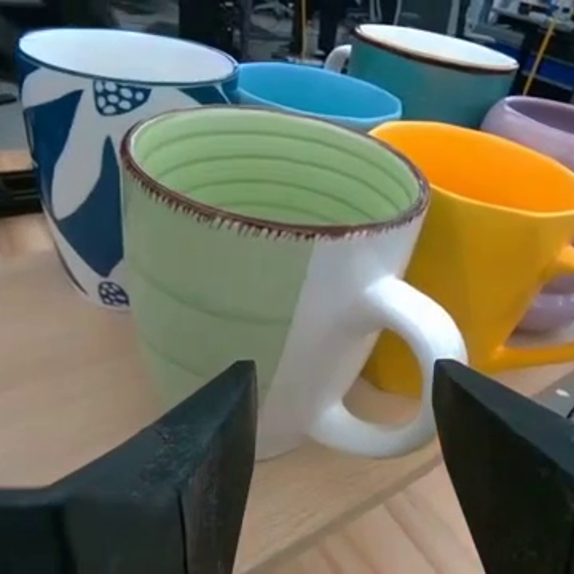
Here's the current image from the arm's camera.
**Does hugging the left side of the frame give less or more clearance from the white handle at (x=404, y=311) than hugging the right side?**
More.

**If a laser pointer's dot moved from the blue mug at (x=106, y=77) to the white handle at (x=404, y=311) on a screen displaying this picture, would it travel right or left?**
Right.

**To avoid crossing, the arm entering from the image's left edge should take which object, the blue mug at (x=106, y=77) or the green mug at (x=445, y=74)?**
The blue mug.

